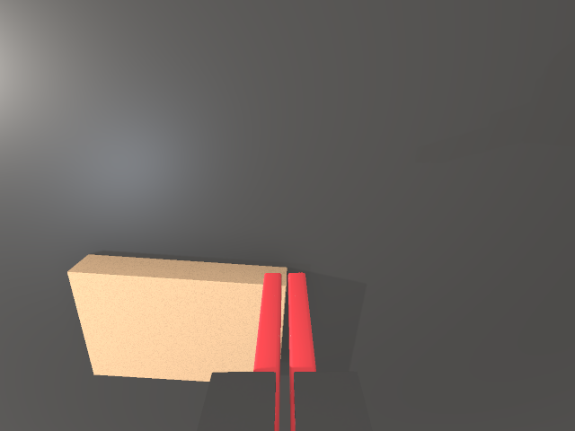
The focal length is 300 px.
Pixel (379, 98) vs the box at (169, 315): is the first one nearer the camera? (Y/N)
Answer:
Y
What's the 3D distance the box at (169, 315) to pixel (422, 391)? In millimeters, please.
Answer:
approx. 293mm
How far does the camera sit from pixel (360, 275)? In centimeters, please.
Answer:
approx. 28.4cm
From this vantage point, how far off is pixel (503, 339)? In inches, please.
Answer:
approx. 12.3in
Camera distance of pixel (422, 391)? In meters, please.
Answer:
approx. 0.344m
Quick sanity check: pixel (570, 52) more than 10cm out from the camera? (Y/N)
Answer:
Y
